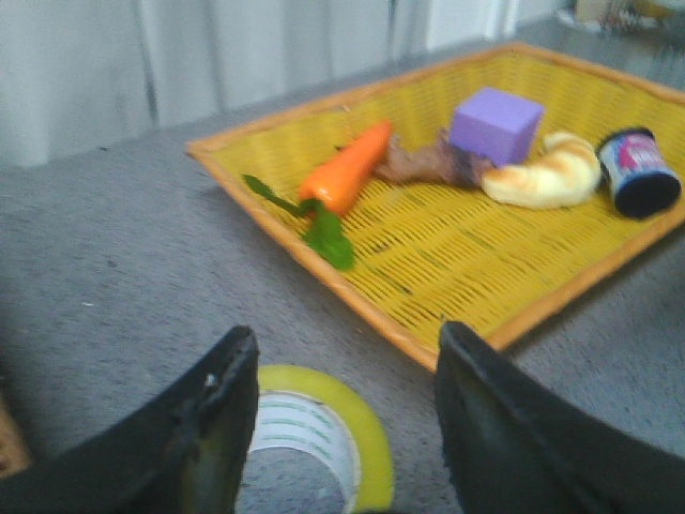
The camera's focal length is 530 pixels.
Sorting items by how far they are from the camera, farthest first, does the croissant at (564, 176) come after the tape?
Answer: No
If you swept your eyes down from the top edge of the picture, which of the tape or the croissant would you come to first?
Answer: The croissant
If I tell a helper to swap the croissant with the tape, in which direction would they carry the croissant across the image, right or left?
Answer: Left
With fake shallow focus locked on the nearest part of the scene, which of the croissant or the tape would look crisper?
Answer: The tape
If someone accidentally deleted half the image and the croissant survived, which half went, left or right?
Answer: Left
